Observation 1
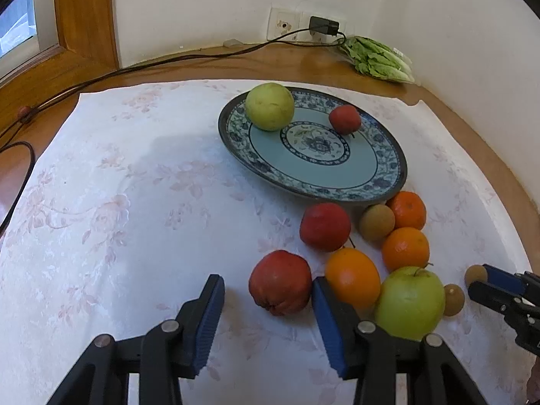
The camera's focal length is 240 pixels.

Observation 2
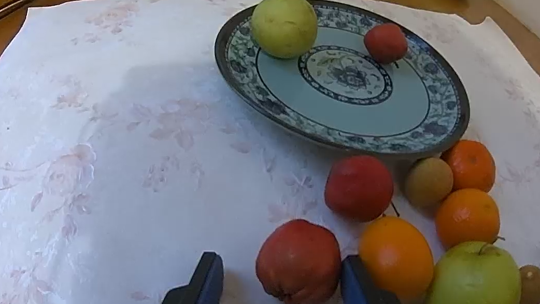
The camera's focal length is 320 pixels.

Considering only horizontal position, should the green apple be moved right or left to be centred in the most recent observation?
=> left
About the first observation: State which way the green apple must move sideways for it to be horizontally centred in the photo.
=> left
